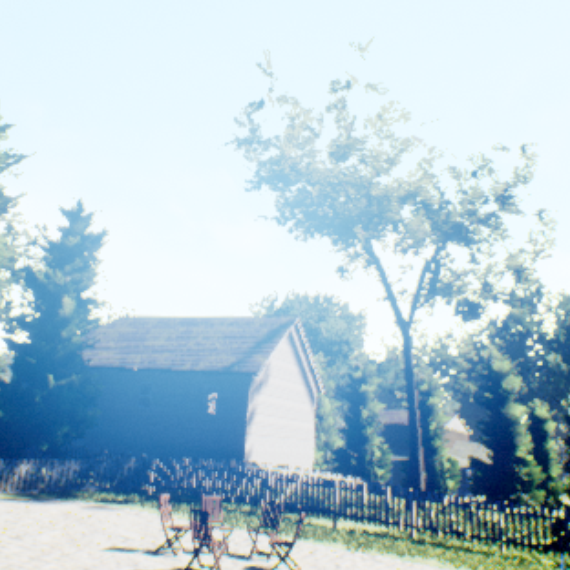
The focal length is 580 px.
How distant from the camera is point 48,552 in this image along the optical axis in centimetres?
1268

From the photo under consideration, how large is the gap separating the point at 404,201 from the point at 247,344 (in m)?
13.9

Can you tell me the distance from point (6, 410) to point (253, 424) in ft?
51.6

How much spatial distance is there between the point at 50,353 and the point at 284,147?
66.1 feet

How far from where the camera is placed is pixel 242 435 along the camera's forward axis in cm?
3559

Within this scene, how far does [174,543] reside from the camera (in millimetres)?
15213

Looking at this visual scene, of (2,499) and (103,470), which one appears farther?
(103,470)

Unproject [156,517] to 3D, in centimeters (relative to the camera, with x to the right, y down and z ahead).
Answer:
(-400, 681, 1890)

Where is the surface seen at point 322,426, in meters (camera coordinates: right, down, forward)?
(4.10, 16.34, 75.84)

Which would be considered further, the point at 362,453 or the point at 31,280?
the point at 362,453

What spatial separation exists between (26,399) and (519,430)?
35894mm

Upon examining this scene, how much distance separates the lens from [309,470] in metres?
39.1

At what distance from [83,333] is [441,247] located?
1900cm

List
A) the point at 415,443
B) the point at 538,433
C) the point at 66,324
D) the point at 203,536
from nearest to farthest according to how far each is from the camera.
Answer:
the point at 203,536
the point at 66,324
the point at 415,443
the point at 538,433

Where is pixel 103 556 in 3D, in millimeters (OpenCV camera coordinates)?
(-3823, 5431, 12948)

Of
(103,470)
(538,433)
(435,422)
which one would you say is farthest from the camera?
(538,433)

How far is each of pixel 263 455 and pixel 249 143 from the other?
18.7 meters

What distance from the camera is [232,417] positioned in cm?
3611

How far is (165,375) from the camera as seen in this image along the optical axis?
38.8m

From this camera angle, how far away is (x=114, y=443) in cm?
3922

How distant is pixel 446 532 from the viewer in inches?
815

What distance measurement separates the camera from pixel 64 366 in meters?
26.3

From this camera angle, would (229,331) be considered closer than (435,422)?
Yes
